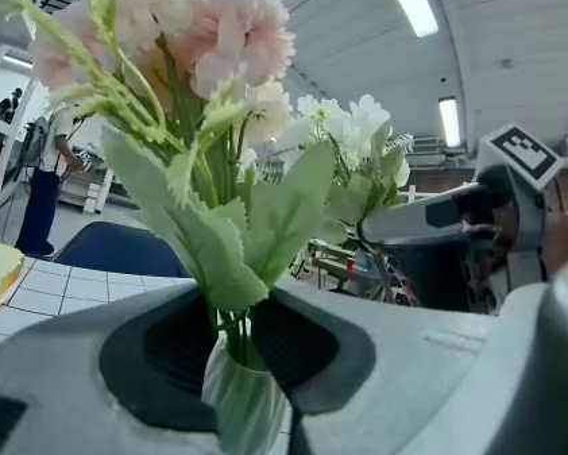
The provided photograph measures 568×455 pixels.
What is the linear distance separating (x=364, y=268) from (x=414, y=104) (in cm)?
241.2

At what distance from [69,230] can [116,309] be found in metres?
3.819

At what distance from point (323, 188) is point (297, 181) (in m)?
0.012

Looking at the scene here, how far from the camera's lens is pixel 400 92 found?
7.600ft

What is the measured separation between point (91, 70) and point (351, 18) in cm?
241.3

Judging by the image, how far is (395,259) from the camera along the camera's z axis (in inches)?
7.24

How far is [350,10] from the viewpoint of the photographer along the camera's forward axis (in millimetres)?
1243

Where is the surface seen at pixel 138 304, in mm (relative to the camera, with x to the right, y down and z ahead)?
(-58, 35, 71)

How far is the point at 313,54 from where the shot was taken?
6.287 ft

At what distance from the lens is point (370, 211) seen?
18.3 centimetres

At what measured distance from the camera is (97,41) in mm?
41

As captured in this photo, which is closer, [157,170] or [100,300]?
[157,170]

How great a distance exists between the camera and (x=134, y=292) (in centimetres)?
30.0

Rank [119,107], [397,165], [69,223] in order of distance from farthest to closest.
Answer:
[69,223], [397,165], [119,107]

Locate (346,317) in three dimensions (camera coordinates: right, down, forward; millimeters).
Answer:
(24, 34, 79)

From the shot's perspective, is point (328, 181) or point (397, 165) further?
point (397, 165)

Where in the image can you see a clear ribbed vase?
(246, 408)

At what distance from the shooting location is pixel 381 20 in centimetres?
130.1
